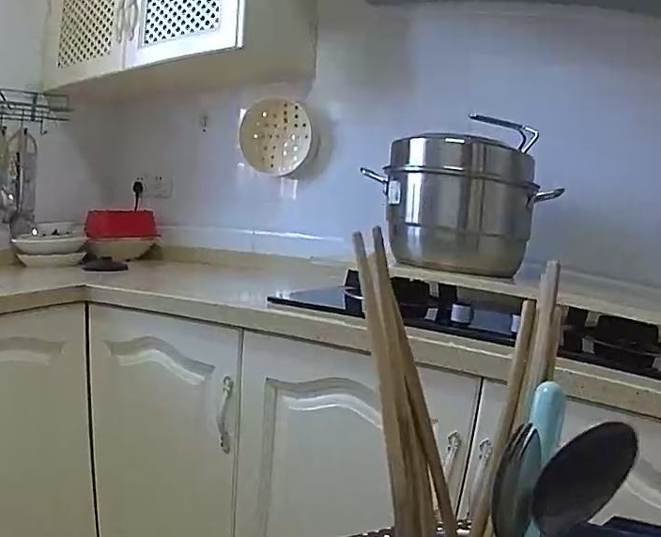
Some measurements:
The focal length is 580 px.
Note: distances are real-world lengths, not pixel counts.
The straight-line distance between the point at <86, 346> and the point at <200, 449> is 33.8 cm.
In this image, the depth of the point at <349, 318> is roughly 88.1 cm.
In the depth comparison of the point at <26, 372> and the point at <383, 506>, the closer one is the point at <383, 506>.
